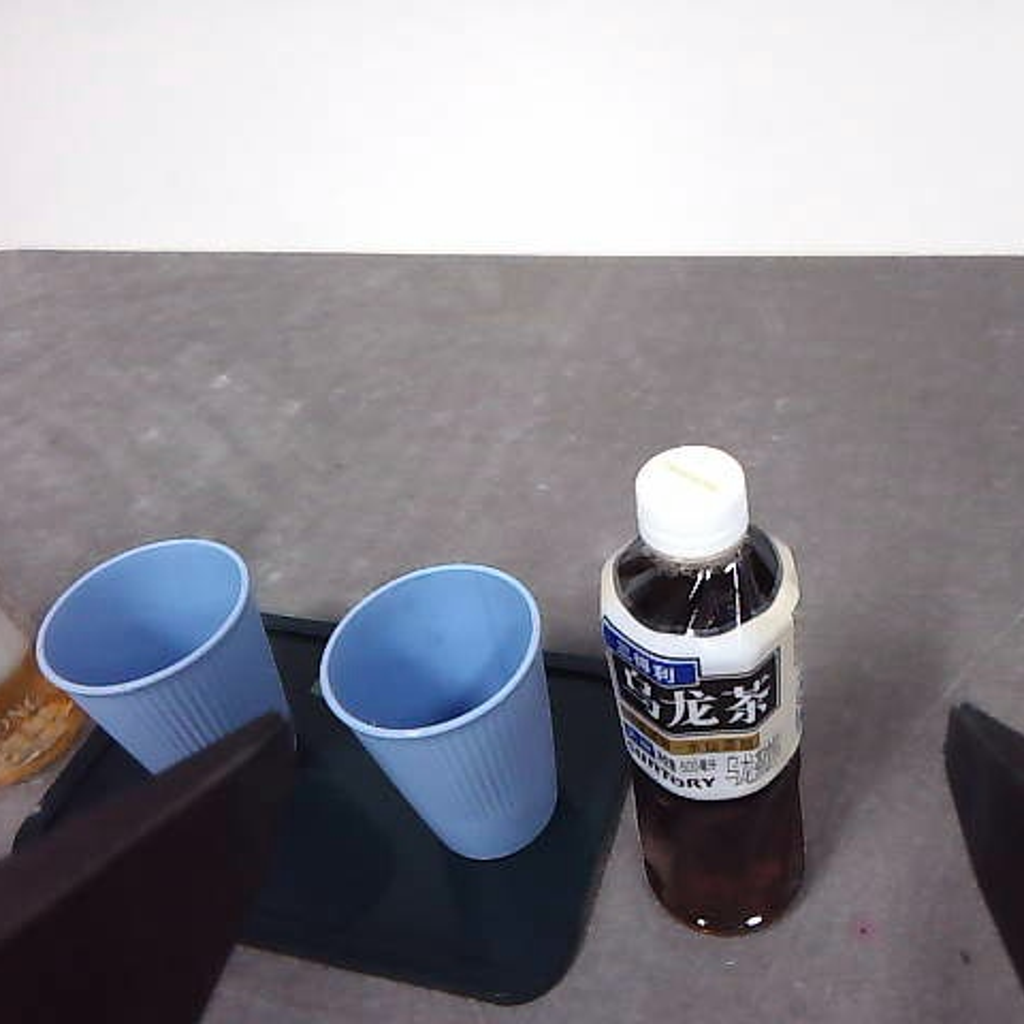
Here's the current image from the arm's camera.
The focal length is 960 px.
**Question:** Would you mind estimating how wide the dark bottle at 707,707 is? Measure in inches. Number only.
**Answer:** 2.2

